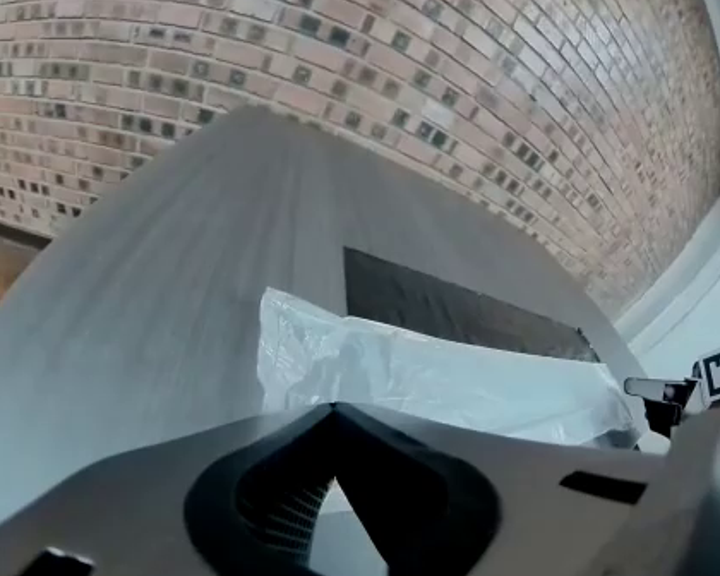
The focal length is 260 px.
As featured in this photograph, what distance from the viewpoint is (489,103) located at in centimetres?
60.7

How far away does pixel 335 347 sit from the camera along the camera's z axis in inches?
5.90

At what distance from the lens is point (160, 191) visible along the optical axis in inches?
6.78

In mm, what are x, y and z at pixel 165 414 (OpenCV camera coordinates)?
(-80, 55, 86)

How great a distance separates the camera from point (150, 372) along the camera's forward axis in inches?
3.65

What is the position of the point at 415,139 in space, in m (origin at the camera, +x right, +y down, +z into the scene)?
(0.165, -0.420, 0.664)

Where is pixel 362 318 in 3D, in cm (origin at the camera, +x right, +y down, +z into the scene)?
(0.2, 2.1, 18.3)

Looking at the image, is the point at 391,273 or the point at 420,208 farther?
the point at 420,208

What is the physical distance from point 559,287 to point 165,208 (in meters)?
0.78

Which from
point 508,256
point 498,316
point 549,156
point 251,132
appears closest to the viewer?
point 498,316

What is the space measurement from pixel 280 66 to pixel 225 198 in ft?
1.73

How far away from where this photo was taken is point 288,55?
0.46 m

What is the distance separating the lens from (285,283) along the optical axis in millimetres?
171

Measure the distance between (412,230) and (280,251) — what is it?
0.697 ft

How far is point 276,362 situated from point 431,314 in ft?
0.47

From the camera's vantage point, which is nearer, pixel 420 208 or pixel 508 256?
pixel 420 208

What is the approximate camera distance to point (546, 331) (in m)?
0.33

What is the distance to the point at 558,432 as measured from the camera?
183 millimetres

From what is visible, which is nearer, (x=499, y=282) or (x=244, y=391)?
(x=244, y=391)

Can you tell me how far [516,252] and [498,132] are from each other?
403 mm

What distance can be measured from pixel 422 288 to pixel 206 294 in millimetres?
188

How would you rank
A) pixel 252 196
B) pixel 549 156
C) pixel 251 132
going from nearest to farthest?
pixel 252 196 → pixel 251 132 → pixel 549 156

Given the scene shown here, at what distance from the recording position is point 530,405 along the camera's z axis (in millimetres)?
191
